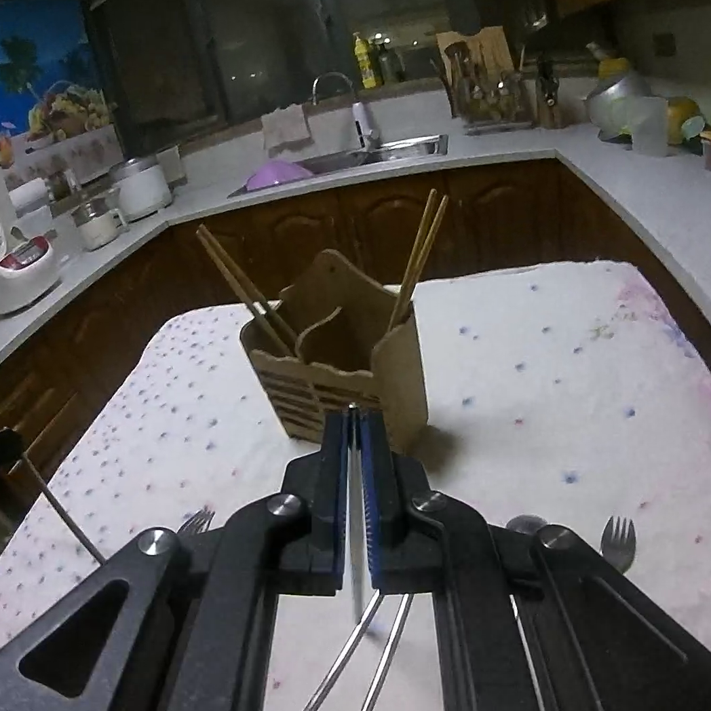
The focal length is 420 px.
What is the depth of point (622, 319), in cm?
43.4
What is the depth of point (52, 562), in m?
0.314
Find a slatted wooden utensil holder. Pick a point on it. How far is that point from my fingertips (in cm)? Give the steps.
Where the fingertips would meet: pixel (352, 428), depth ≈ 12.9 cm
Slatted wooden utensil holder: pixel (349, 357), depth ≈ 38.2 cm
Ahead = object depth - fingertip depth = 38.2 - 12.9 = 25.3 cm
Right of the fingertips ≈ -0.1 cm
Down from the fingertips ≈ 0.4 cm
Distance = sqrt(ahead^2 + right^2 + down^2) = sqrt(25.3^2 + (-0.1)^2 + 0.4^2) = 25.3 cm
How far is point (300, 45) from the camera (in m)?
1.694
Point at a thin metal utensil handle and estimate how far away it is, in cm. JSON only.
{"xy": [368, 615], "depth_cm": 24.5}
